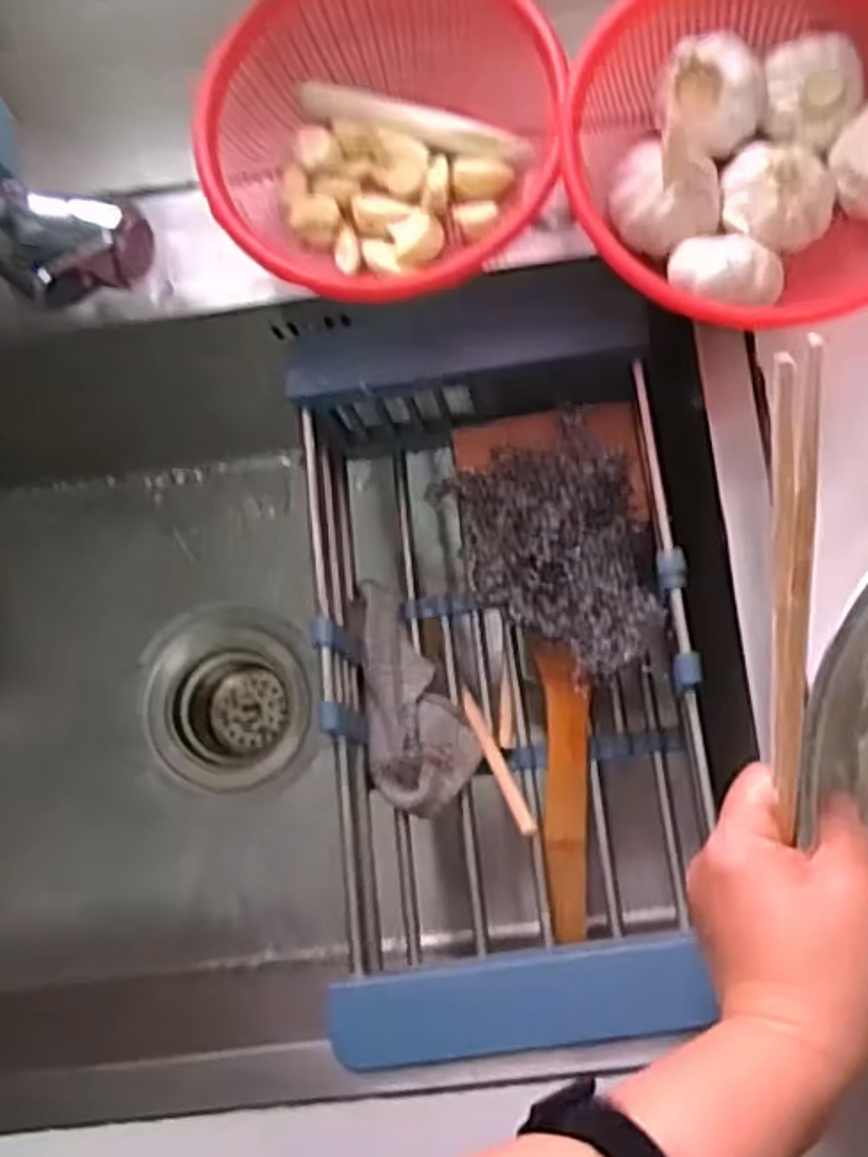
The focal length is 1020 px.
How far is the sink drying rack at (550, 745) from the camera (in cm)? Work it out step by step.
Opposite edges: (488, 300), (531, 1051)
Real size ≈ 39.1 cm
Size in the image = sqrt((531 - 488)^2 + (1051 - 300)^2) = 752 px
Depth = focal length * real size / size in the image = 1020 * 39.1 / 752 = 53.0 cm
